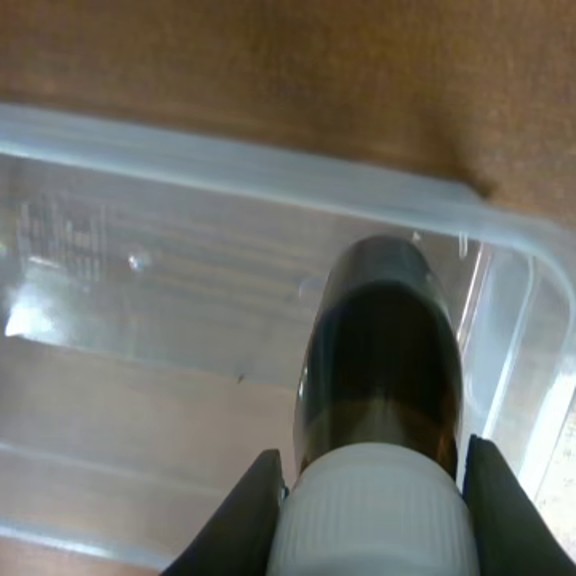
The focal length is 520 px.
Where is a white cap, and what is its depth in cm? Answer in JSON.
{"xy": [375, 514], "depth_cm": 6.8}
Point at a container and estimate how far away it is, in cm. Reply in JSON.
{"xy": [87, 258], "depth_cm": 24.1}
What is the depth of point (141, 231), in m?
0.23
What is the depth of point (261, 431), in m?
0.27
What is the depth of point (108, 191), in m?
0.23
